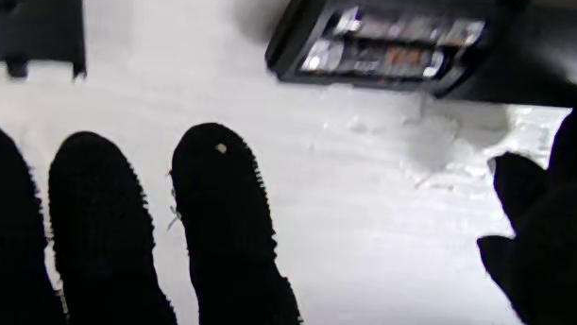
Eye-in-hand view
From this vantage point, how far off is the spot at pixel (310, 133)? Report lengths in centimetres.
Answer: 19.9
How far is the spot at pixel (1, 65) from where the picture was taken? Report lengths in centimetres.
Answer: 12.1
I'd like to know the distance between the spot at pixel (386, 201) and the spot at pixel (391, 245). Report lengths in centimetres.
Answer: 7.3
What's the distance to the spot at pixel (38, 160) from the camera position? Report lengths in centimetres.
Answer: 16.9
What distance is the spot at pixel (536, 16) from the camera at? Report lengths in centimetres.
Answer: 15.4
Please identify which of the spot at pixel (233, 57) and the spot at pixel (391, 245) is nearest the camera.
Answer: spot at pixel (233, 57)
